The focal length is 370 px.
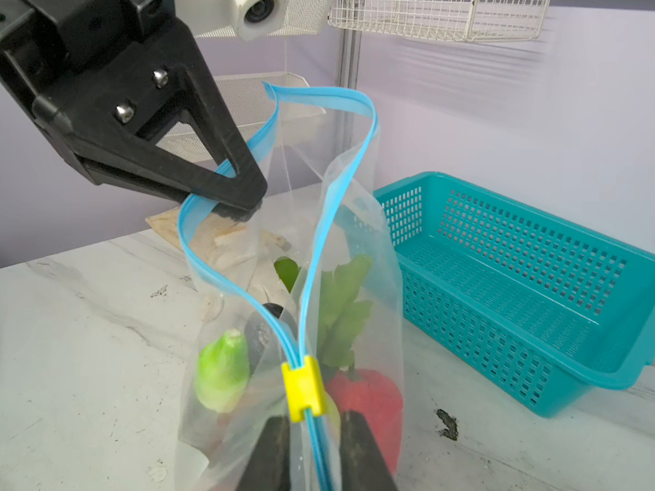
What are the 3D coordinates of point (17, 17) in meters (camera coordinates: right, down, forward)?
(-0.100, -0.069, 0.109)

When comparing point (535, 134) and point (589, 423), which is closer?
point (589, 423)

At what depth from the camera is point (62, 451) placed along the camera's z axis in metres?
0.340

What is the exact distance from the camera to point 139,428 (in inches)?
14.31

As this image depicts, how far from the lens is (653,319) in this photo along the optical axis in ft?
1.248

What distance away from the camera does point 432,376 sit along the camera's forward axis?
440mm

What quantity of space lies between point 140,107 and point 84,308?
439mm

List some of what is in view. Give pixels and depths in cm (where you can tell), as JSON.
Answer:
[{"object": "yellow slider", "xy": [302, 384], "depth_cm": 8.5}, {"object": "red pepper", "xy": [365, 398]}, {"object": "blue zipper", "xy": [365, 107]}]

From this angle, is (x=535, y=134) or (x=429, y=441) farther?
(x=535, y=134)

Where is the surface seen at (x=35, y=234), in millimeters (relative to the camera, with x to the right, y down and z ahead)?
(-489, -18, 594)

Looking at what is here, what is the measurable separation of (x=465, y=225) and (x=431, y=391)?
29.5cm

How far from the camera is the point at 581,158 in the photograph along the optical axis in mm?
501

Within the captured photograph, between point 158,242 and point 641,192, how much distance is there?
2.255ft

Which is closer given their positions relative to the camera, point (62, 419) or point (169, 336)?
point (62, 419)

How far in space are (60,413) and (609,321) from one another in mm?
649

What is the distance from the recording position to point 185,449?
1.147ft

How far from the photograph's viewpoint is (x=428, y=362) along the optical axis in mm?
454

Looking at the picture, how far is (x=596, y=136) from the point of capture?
48.0 cm
